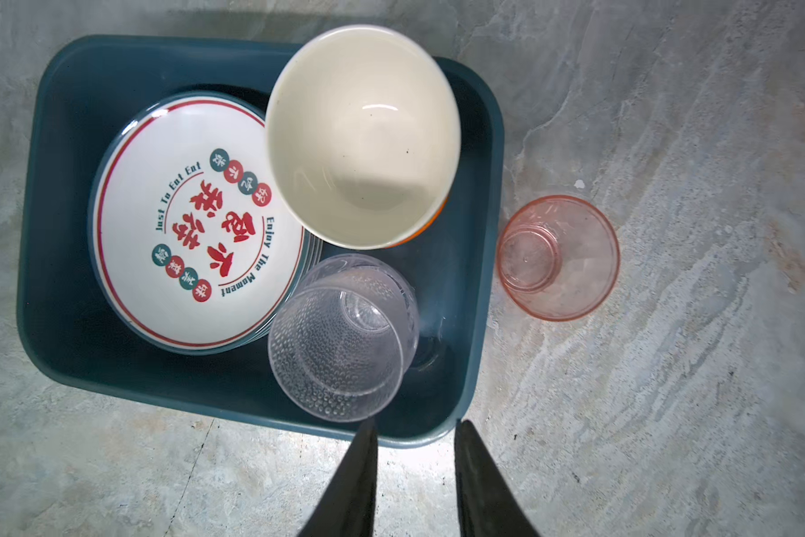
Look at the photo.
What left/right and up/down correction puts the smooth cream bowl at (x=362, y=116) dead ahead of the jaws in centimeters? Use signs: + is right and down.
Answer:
(-3.4, -7.9)
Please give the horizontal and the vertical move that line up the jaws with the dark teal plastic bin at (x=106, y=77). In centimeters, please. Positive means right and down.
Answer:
(-24.3, -10.4)
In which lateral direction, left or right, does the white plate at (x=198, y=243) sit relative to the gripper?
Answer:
left
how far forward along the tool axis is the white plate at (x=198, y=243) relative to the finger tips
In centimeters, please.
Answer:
18.3
